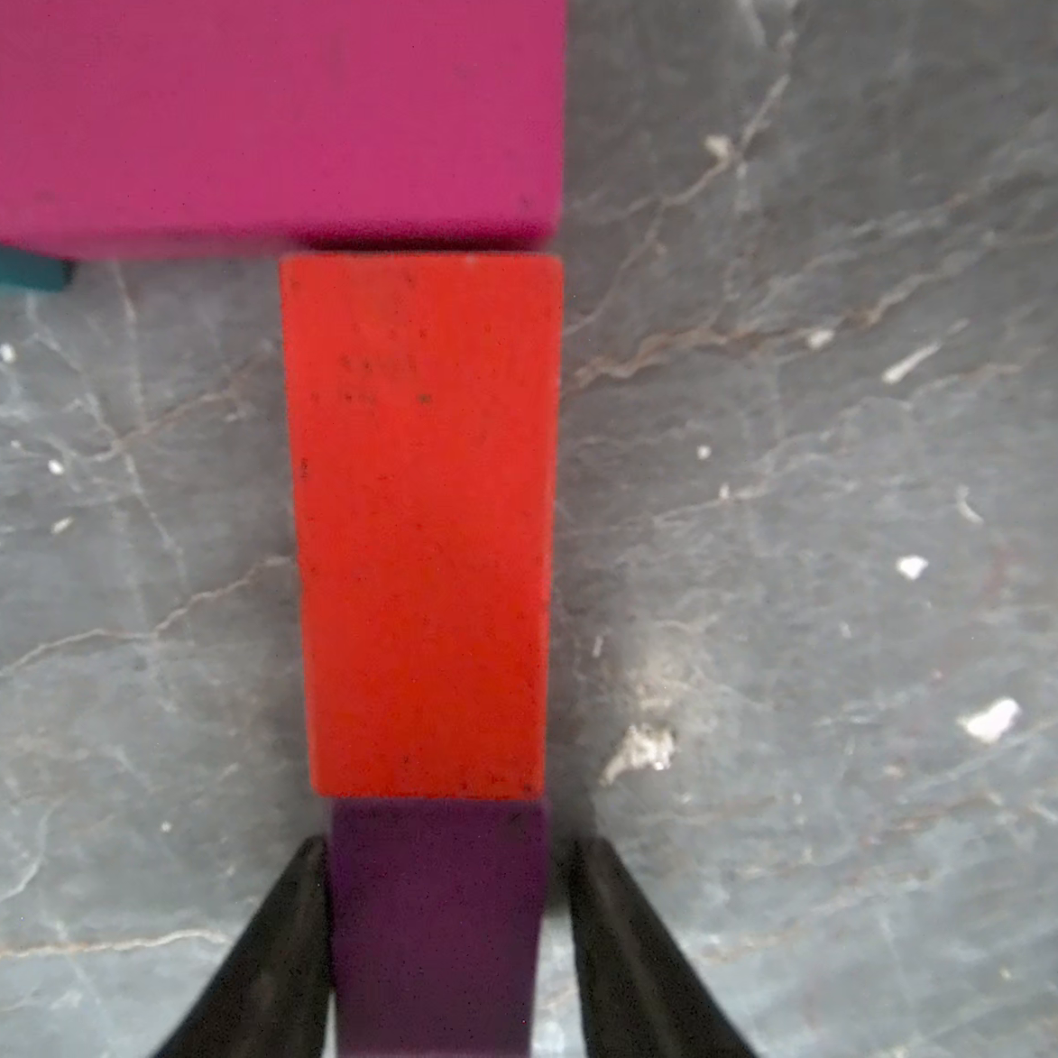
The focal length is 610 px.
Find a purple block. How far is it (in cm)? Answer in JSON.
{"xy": [435, 923], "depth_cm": 8.1}
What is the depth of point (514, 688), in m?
0.072
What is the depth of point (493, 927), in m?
0.081
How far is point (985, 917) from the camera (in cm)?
9.8
